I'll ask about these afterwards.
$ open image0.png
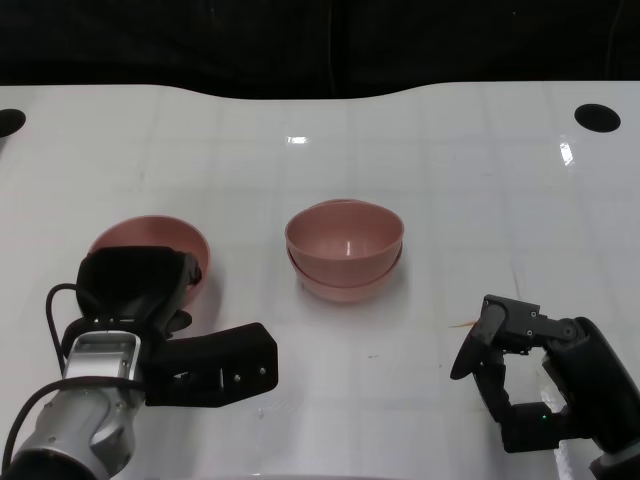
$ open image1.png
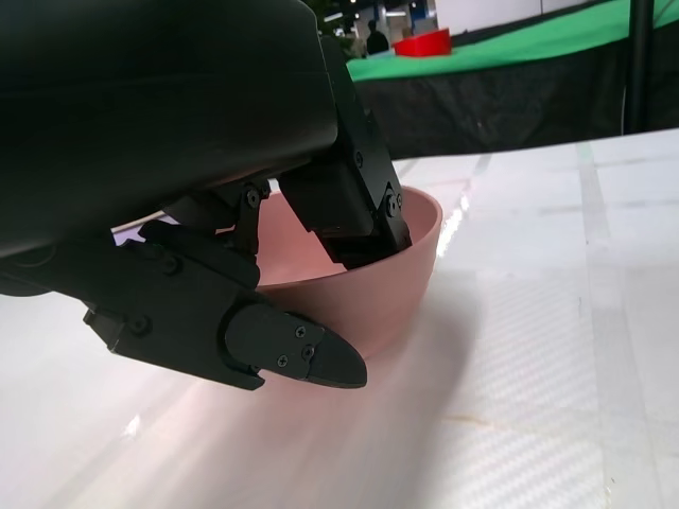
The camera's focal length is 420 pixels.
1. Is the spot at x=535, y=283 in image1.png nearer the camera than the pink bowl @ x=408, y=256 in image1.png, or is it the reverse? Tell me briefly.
The pink bowl @ x=408, y=256 in image1.png.
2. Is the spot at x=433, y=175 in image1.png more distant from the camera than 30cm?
Yes
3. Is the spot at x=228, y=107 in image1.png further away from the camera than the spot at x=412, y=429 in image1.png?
No
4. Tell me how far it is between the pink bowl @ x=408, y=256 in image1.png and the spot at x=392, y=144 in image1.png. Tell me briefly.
~63.8cm
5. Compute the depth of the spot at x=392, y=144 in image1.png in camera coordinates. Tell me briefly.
Maybe 73.8cm.
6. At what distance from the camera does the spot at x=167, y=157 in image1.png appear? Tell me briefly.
Around 6.2cm.
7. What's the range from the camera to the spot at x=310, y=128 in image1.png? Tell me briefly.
8.2cm, roughly.
